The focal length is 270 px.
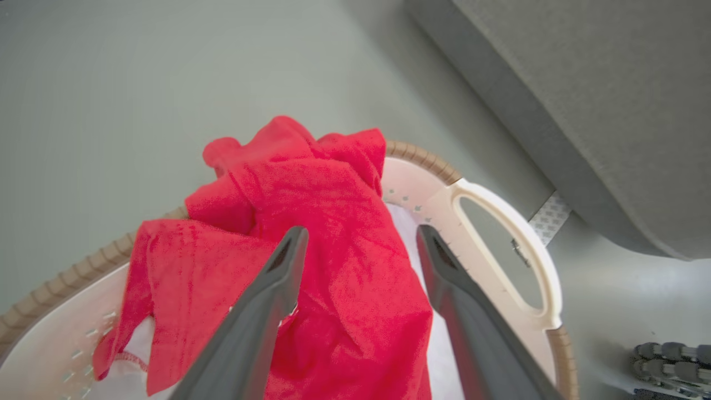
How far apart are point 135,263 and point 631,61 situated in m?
0.39

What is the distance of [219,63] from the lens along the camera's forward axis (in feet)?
1.08

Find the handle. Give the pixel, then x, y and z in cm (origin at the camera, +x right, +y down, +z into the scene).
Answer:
(547, 316), at (12.1, 6.6, 16.6)

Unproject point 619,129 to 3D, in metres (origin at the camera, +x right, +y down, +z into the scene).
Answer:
(0.253, -0.080, 0.247)

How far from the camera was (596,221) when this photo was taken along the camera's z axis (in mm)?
340

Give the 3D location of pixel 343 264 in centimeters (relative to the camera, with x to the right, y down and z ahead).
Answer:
(-0.8, 3.2, 16.7)

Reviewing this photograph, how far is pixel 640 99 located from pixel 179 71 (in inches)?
18.70

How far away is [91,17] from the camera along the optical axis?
0.30 meters

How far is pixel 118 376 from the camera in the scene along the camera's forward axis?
0.569 ft

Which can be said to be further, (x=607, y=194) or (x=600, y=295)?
(x=600, y=295)

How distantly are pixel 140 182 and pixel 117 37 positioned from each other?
194 mm

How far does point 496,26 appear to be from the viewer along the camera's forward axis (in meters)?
0.28

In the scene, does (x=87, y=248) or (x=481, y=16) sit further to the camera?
(x=481, y=16)

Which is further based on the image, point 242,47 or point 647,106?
point 242,47

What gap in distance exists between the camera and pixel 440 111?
1.289 ft

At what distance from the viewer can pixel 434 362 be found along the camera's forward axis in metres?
0.25

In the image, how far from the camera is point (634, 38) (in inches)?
8.04

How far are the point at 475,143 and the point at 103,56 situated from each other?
0.48 meters
